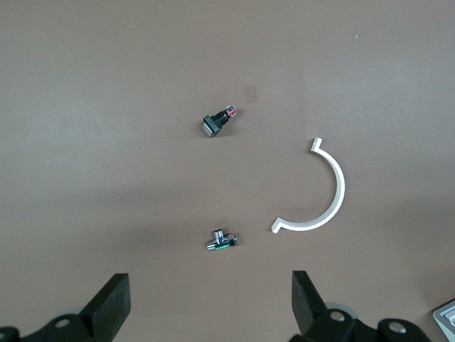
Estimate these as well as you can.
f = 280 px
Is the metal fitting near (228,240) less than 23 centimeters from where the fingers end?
No.
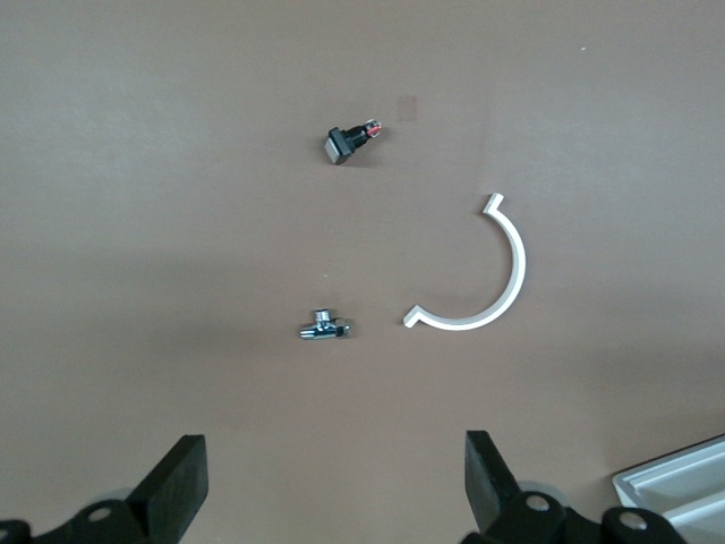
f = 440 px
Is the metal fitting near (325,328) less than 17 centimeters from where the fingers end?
No.
